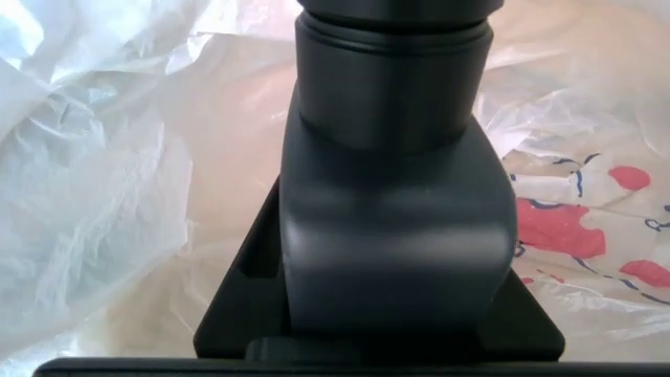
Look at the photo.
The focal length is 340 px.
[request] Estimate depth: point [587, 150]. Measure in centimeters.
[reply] ~17.0 cm
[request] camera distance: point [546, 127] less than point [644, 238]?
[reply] no
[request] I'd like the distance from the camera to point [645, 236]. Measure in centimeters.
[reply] ~14.6 cm
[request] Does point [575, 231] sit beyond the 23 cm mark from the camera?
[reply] no
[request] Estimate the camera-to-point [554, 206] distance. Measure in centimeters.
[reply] ~16.5 cm
